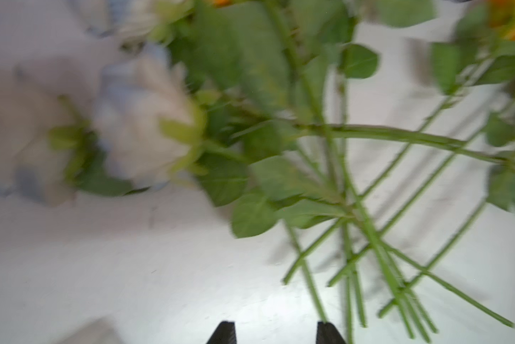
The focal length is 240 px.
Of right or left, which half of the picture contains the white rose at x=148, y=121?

left

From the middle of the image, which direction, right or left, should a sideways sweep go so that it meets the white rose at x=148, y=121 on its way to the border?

left

